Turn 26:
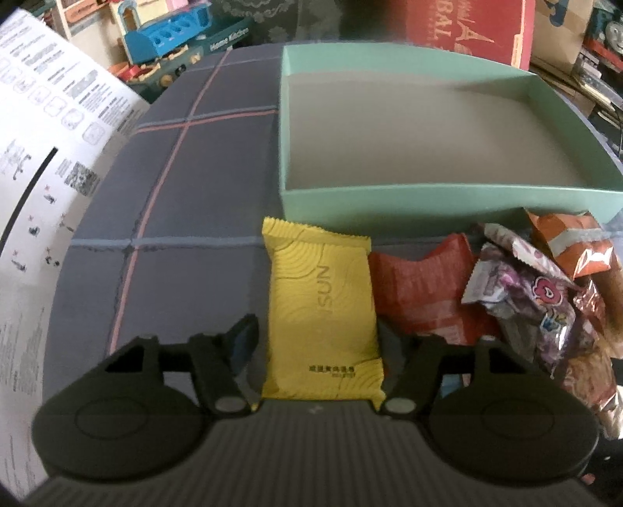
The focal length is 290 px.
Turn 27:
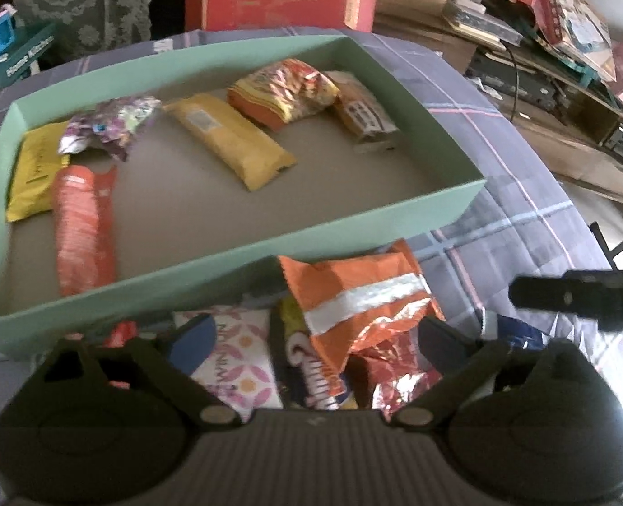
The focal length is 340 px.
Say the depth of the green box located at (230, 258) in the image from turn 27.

approx. 6.7 inches

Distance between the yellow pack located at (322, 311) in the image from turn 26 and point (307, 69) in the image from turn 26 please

approx. 11.6 inches

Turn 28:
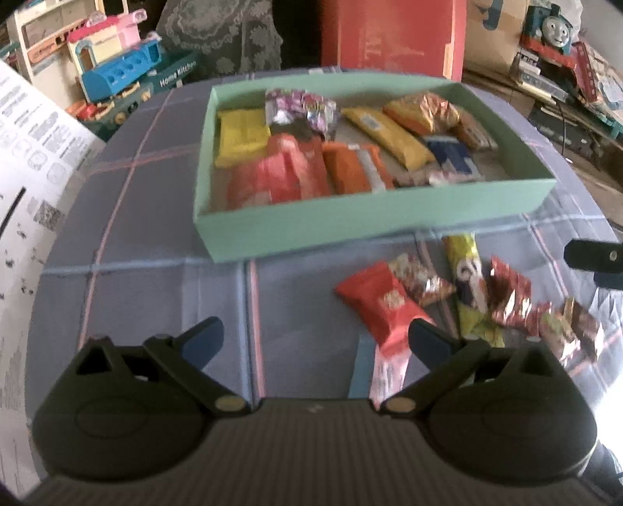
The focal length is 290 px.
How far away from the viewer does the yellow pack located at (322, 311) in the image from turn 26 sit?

approx. 5.5 inches

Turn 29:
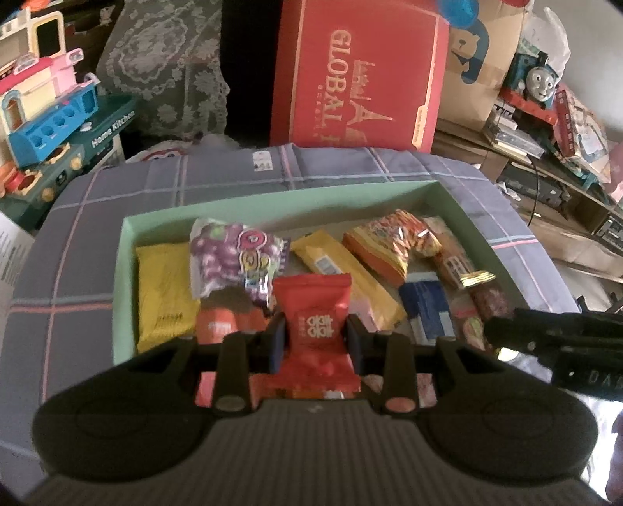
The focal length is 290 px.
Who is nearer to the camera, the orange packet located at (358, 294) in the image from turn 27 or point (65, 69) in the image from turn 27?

the orange packet located at (358, 294) in the image from turn 27

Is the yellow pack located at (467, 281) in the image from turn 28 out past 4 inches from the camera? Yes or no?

yes

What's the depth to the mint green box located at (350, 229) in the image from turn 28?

approx. 9.4 inches

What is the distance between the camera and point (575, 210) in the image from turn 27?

approx. 13.4 inches

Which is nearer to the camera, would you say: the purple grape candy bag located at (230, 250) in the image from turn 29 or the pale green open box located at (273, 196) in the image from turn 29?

the purple grape candy bag

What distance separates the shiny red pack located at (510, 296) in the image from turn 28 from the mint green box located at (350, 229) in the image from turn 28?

approx. 5.8 inches

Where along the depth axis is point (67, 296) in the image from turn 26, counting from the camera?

approx. 7.2 inches

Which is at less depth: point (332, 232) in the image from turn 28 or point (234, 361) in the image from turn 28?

point (234, 361) in the image from turn 28

